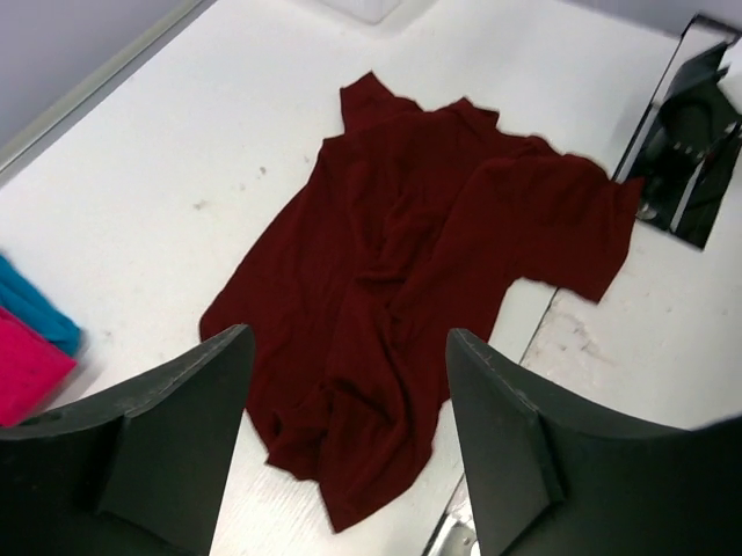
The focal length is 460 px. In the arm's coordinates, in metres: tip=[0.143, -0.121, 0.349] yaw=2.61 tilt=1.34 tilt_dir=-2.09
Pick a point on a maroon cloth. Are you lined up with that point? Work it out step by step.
Maroon cloth: pixel (423, 211)
Spot straight below the gripper: (366, 447)
Error right in the picture: about 0.067 m
Error up in the picture: about 0.271 m
Picture right, in the arm's axes = (cos(yaw), sin(yaw)) = (cos(2.61), sin(2.61)) = (-0.862, 0.507)
Picture up, in the arm's axes = (-sin(yaw), cos(yaw)) = (-0.507, -0.862)
Move = error right * picture right + error up * picture up = 0.067 * (-0.862, 0.507) + 0.271 * (-0.507, -0.862) = (-0.195, -0.200) m
New position = tip + move = (0.143, -0.121) + (-0.195, -0.200) = (-0.052, -0.321) m
Length of the move = sqrt((-0.195)^2 + (-0.200)^2) = 0.279 m
Lined up (within 0.02 m)? 0.279 >= 0.02, so no
